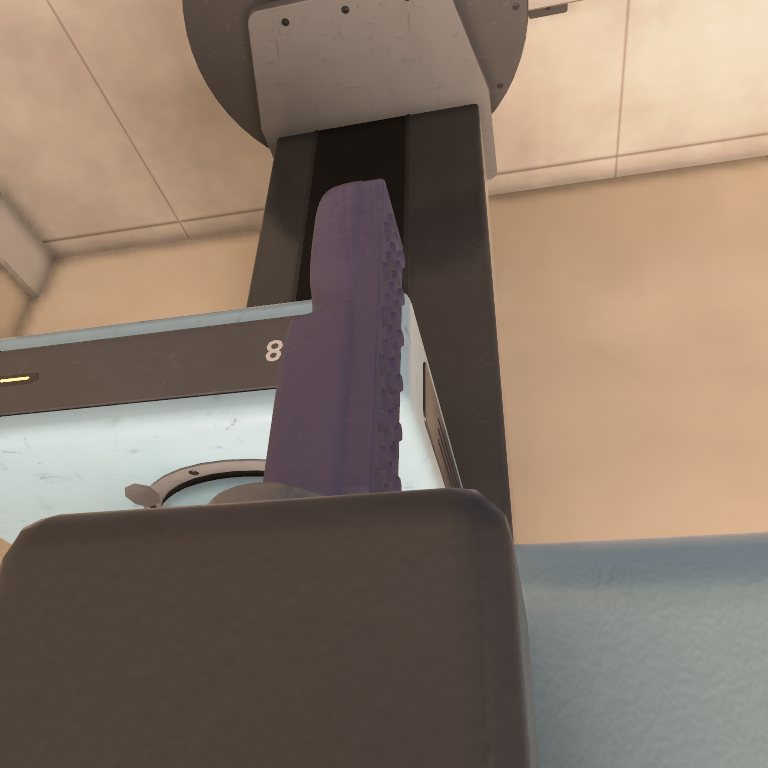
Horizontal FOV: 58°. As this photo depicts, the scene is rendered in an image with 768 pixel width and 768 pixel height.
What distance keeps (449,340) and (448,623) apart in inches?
27.20

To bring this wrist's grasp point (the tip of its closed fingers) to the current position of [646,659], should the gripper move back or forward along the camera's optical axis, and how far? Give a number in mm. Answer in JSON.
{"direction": "back", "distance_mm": 65}

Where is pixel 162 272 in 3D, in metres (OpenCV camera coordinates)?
(-0.473, -0.238, 1.478)

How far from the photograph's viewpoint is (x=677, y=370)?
108.6cm

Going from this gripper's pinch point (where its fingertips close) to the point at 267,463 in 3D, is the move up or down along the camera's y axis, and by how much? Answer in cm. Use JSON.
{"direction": "down", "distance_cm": 3.8}

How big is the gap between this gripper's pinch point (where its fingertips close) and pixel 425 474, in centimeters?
29.1

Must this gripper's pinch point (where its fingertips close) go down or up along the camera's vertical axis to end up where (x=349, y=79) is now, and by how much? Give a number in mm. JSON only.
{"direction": "up", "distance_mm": 374}

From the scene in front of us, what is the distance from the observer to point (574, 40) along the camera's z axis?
3.717ft

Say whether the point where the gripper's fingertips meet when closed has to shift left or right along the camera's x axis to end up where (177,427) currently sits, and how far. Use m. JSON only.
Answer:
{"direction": "left", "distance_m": 0.109}

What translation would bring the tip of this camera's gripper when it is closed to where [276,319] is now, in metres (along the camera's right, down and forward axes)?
(-0.061, -0.007, 0.262)

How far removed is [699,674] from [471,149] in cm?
90.0

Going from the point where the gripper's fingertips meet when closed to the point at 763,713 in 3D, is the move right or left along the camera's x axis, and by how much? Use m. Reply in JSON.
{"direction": "right", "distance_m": 0.023}

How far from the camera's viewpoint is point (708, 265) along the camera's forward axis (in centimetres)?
118.8

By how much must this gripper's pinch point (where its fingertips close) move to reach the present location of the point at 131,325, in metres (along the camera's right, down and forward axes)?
(-0.149, -0.006, 0.287)

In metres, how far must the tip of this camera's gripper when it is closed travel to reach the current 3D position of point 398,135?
0.874

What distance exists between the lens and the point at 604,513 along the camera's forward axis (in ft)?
3.222

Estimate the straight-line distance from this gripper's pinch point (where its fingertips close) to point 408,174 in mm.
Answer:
803

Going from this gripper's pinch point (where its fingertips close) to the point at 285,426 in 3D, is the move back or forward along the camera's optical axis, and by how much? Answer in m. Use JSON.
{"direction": "back", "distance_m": 0.030}

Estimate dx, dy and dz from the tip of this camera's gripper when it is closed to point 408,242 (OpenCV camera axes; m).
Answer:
(0.026, -0.138, 0.697)

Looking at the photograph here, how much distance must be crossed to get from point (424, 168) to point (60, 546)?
892 millimetres
